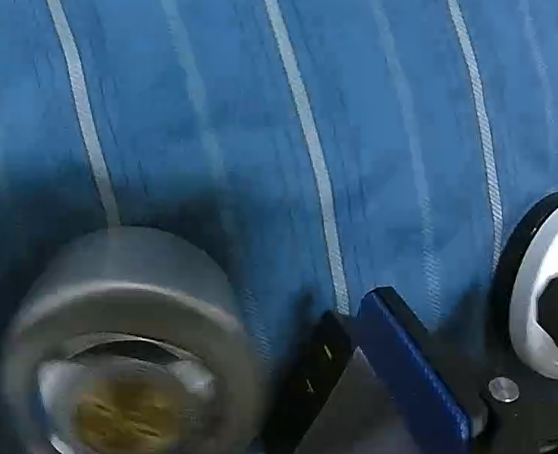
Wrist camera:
> distance camera point (x=159, y=166)
In millimeters, please. Just the number.
139
> So is point (x=340, y=161) further from the camera than 110 mm, would you say?
Yes
> 63 mm: is point (x=67, y=295) farther than that from the camera?
Yes
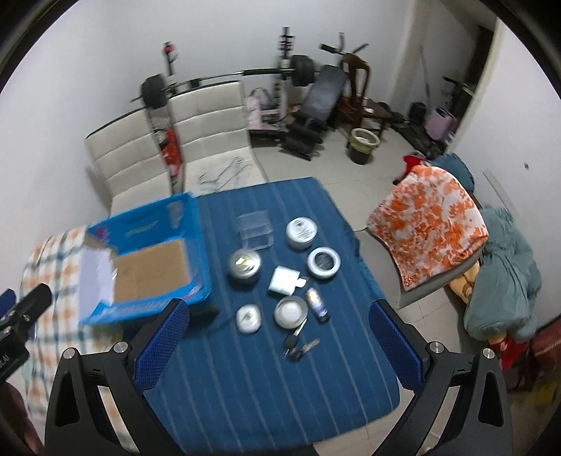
> distance camera point (x=400, y=179)
In millimeters, please. Just the number.
1690
> So is point (x=398, y=364) further from the camera than 200 mm, would you say?
No
> 2000 mm: is point (x=227, y=164) farther than that from the camera?
No
